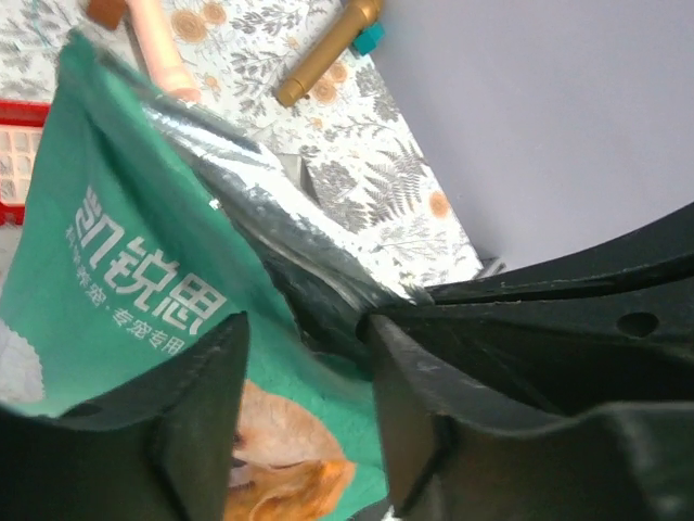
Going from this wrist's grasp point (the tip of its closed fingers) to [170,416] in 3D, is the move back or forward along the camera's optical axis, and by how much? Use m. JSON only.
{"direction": "back", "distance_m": 0.077}

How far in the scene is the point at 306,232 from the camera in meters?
0.142

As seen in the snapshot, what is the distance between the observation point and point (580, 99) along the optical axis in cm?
57.6

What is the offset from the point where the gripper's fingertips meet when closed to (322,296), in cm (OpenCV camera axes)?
(0.5, -0.9, 0.2)

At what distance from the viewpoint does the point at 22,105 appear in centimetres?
38.0

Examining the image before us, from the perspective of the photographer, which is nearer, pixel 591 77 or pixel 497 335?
pixel 497 335

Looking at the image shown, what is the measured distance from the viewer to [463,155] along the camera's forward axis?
71.5 centimetres

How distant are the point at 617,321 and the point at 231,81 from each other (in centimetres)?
50.9

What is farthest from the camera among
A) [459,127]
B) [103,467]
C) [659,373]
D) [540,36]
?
[459,127]

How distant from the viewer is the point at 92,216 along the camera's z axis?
0.154 metres

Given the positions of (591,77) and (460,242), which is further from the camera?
(460,242)

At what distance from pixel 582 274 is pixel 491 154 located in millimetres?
586

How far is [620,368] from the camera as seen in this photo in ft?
0.421

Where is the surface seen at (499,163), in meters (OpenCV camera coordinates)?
(0.217, -0.139, 0.685)

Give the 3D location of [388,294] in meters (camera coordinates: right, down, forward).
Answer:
(0.013, 0.011, 0.151)

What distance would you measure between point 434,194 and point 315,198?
0.224m

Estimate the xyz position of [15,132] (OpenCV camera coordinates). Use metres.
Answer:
(-0.294, -0.113, 0.391)

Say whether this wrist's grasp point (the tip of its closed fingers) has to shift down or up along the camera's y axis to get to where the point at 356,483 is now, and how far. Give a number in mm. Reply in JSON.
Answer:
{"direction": "down", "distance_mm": 81}

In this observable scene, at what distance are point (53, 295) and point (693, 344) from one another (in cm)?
20.5

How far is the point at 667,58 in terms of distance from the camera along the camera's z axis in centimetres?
50.7

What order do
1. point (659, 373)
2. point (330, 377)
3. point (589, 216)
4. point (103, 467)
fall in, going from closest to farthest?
1. point (103, 467)
2. point (659, 373)
3. point (330, 377)
4. point (589, 216)

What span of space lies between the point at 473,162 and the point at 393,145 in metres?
0.129

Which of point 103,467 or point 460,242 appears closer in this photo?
point 103,467

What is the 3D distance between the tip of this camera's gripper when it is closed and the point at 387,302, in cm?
2.7

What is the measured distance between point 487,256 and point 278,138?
1.290ft

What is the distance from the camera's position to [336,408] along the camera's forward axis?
0.599 ft

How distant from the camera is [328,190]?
1.937 feet
